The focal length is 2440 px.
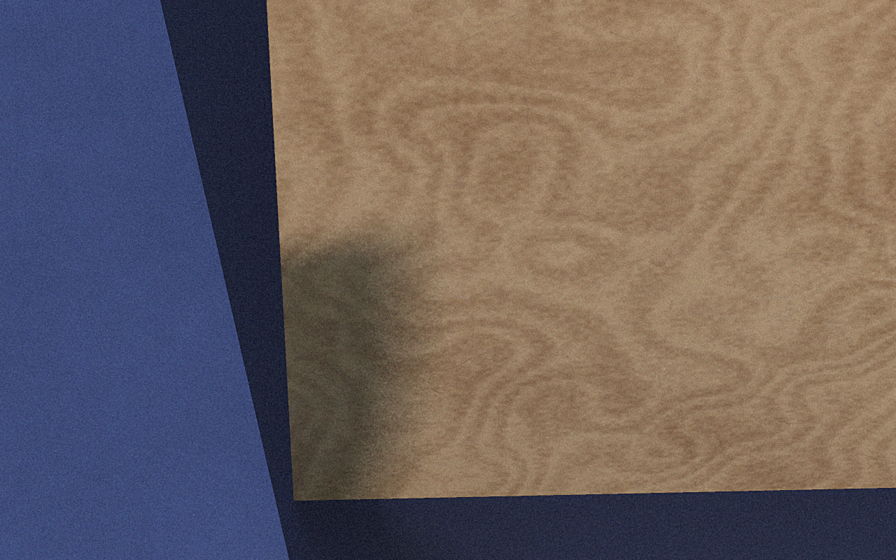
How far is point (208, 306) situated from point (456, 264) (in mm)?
133

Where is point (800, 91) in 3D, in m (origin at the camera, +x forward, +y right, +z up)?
(0.460, 0.067, 0.036)

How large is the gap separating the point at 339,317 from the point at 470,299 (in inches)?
1.13

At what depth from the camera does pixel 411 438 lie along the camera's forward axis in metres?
0.569

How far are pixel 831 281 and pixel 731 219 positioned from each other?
0.113 feet

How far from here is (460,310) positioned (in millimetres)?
521

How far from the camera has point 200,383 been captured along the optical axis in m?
0.610

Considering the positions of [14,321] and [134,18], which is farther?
[134,18]

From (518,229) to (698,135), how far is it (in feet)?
0.151

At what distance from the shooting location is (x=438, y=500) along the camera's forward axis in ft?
1.948

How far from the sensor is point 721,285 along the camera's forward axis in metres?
0.517

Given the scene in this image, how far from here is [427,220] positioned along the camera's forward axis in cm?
49.2

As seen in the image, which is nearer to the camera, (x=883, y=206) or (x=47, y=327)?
(x=883, y=206)

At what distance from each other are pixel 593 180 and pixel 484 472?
0.404ft

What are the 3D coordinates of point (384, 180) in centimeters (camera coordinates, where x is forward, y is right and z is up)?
(47.9, -1.2, 2.0)

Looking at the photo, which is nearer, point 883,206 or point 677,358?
point 883,206

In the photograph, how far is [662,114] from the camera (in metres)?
0.464

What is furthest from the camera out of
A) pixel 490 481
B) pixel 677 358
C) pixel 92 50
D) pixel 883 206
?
pixel 92 50

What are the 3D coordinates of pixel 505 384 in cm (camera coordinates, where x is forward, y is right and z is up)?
(54.9, 1.3, -2.4)

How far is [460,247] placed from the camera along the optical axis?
1.642 feet

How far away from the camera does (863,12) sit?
440mm

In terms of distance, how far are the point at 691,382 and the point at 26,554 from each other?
165 millimetres

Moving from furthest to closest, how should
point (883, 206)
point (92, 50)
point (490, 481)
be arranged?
point (92, 50) → point (490, 481) → point (883, 206)
